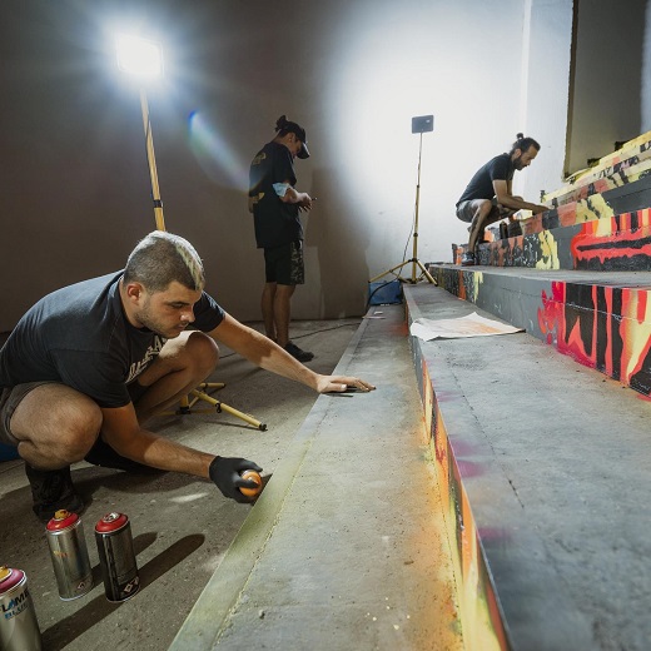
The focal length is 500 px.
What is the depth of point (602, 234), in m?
1.55
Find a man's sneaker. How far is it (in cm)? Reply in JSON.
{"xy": [115, 460], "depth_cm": 157.0}
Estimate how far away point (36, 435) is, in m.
1.38
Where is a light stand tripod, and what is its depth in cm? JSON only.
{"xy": [159, 204], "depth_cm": 201.0}
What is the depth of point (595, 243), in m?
1.58
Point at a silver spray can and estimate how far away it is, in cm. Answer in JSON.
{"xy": [69, 555], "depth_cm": 109.6}
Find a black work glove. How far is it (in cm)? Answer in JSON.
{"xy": [232, 476], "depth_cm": 120.1}
